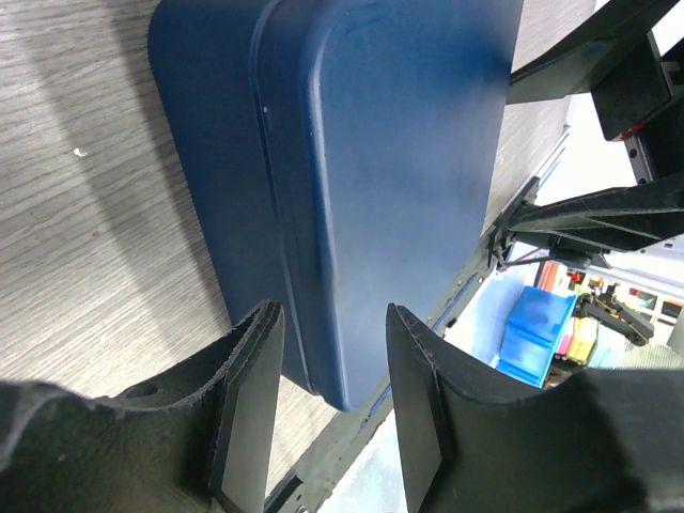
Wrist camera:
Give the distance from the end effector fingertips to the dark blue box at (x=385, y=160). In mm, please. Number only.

59

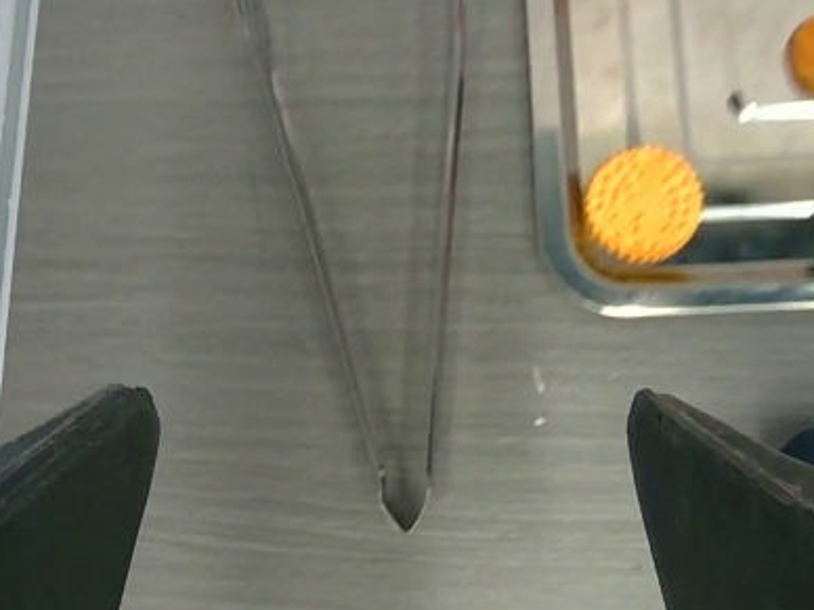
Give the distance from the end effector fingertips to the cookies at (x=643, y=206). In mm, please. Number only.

226

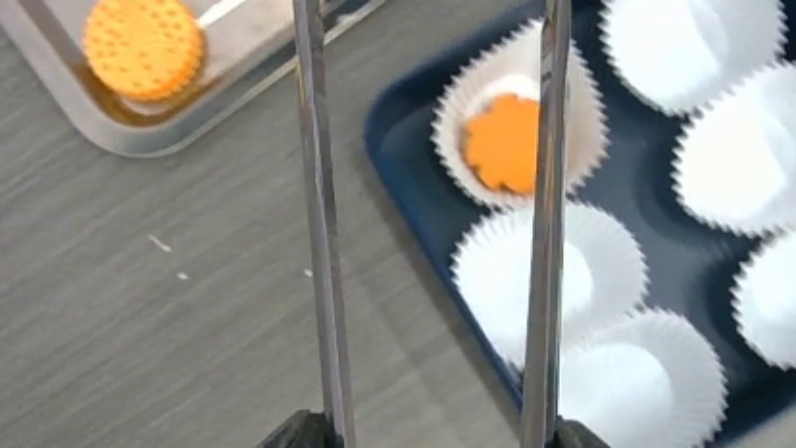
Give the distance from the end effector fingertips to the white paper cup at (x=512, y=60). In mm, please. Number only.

210

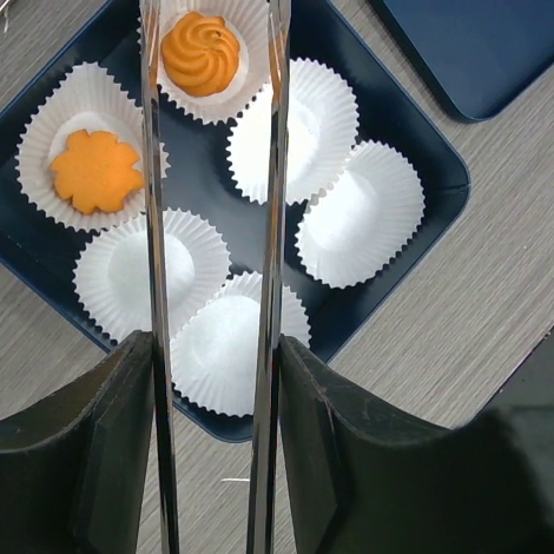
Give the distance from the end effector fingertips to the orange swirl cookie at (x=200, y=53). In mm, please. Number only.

163

